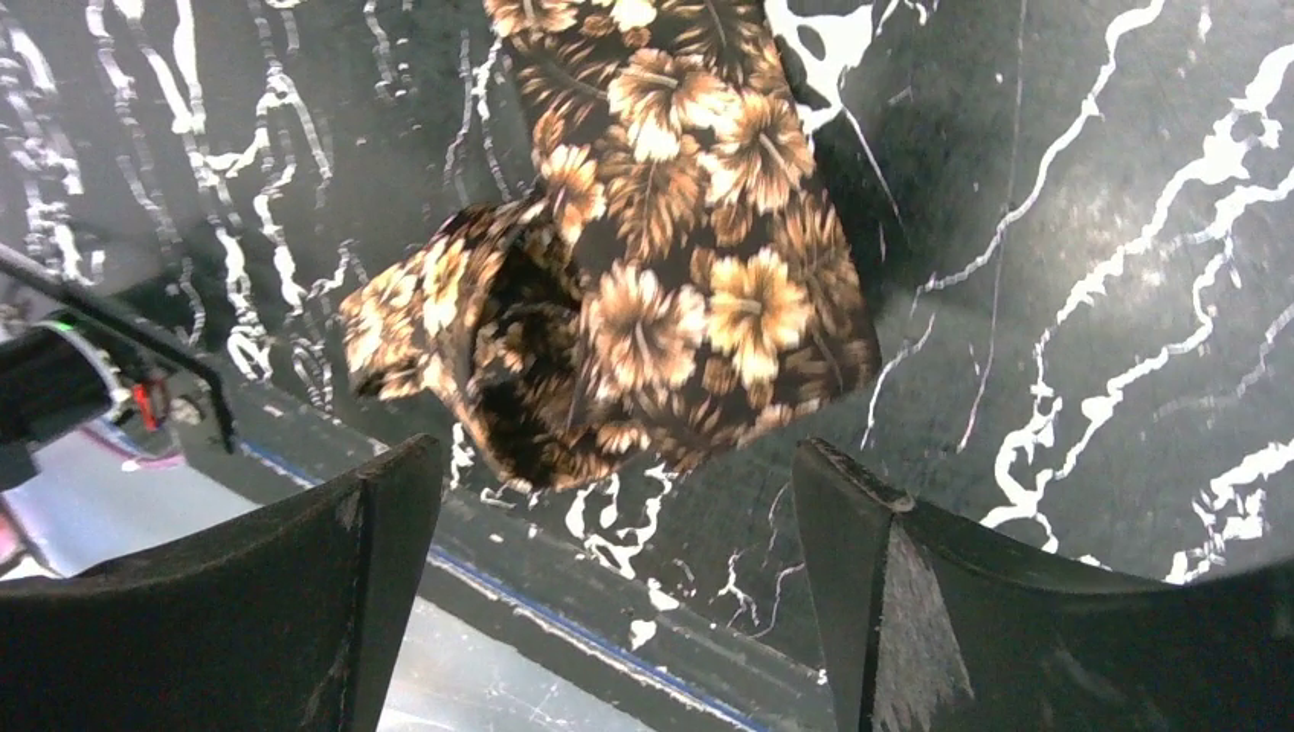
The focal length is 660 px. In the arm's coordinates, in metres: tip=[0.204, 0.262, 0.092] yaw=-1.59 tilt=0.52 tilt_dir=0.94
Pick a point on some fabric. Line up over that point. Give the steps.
Fabric: pixel (621, 313)
Where the gripper would land: (646, 408)
Offset right in the image ≈ -0.009 m
Offset up in the image ≈ 0.021 m
Image right, in the arm's axes = (cos(yaw), sin(yaw)) = (cos(-1.59), sin(-1.59)) = (-0.019, -1.000)
Image up, in the arm's axes = (-sin(yaw), cos(yaw)) = (1.000, -0.019)
Move = offset right × image right + offset up × image up = -0.009 × (-0.019, -1.000) + 0.021 × (1.000, -0.019) = (0.021, 0.009) m
Target = tip + move = (0.204, 0.262) + (0.021, 0.009) = (0.225, 0.271) m
Length of the move = √(0.021² + 0.009²) = 0.023 m
Lined up already (within 0.02 m)? 0.023 ≥ 0.02, so no
